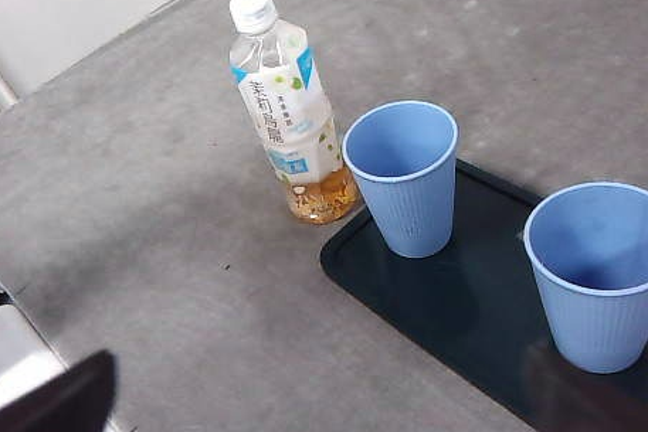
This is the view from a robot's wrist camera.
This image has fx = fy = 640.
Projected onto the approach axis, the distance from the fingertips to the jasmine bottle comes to 370 mm.
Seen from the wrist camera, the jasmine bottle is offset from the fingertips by 24 mm left.
